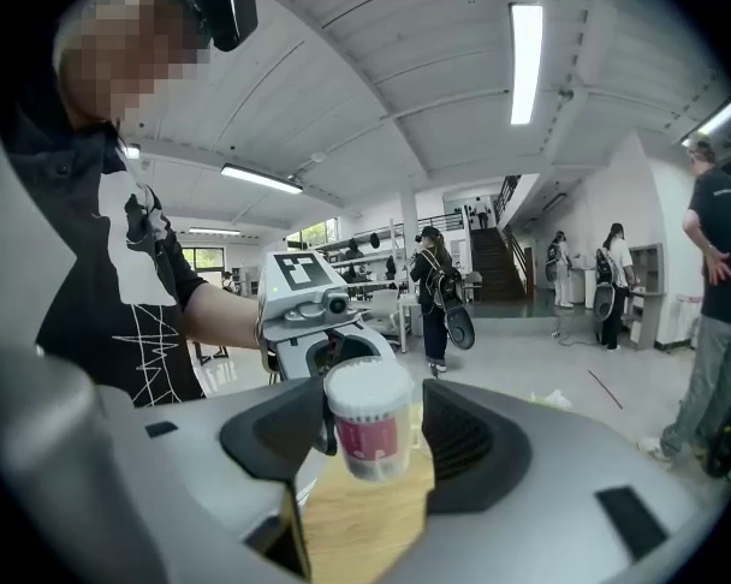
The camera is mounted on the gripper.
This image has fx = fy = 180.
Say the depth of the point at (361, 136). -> 1894 millimetres, roughly.
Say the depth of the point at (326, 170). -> 2595 millimetres, roughly.
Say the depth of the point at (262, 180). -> 2032 millimetres, roughly.
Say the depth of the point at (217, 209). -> 3119 millimetres, roughly.
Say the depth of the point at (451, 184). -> 2647 millimetres, roughly.
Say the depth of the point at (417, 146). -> 2085 millimetres, roughly.
